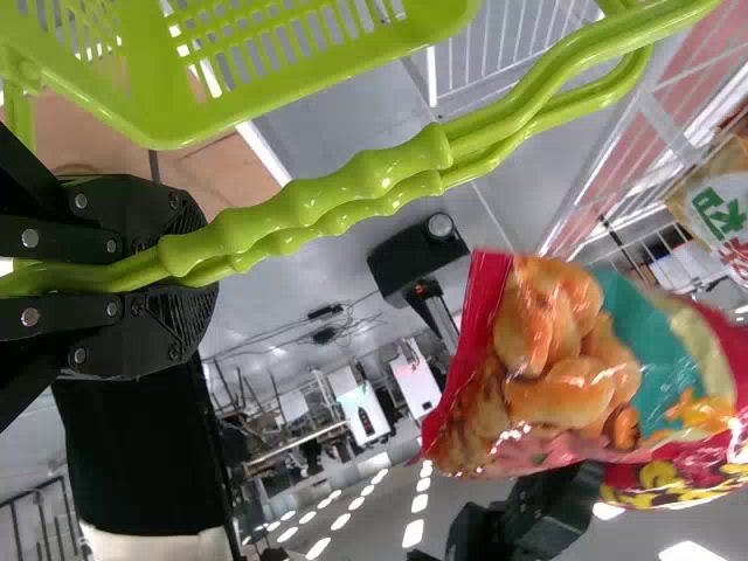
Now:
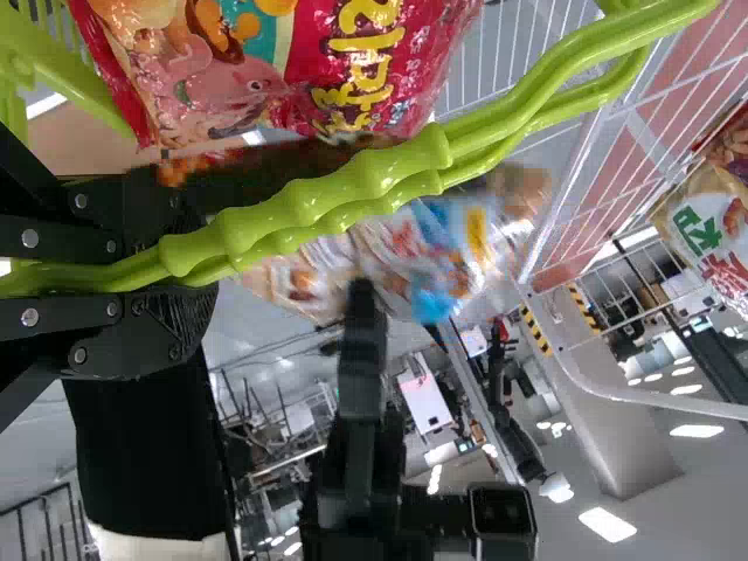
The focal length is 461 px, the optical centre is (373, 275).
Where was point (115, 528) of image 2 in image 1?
[109, 529]
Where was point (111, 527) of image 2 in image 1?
[105, 528]
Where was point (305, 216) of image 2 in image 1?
moved
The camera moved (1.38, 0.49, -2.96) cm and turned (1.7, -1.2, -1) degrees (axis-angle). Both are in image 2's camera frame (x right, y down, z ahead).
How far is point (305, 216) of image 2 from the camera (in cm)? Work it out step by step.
In image 1: it moved, so can't triangulate
Depth by eye ≈ 12.5 cm
